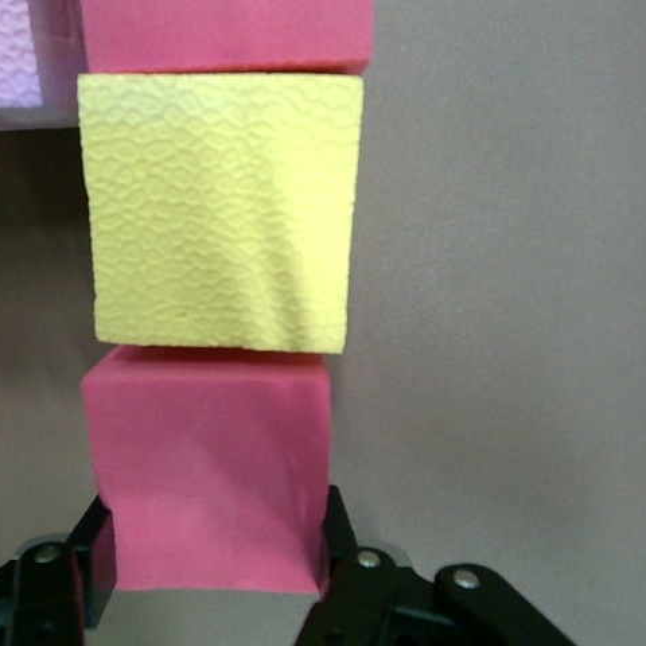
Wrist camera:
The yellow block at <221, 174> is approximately 5.8 cm in width.
